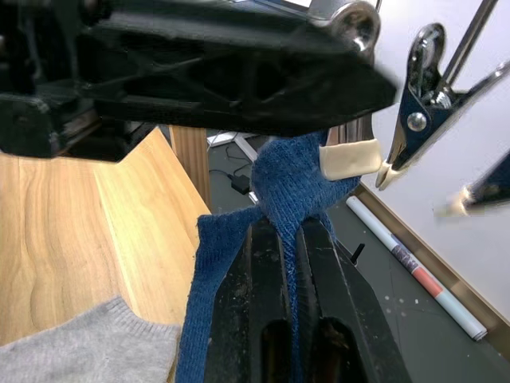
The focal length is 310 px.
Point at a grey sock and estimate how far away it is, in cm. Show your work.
Location: (107, 345)
Edges: (19, 339), (175, 339)
Span in the image = 175 - 19 = 156 px
True span ≈ 12.2 cm
Depth = focal length × true span / span in the image = 310 × 12.2 / 156 = 24.2 cm
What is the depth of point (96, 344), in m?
0.243
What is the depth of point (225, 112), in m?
0.075
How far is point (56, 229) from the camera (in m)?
0.332
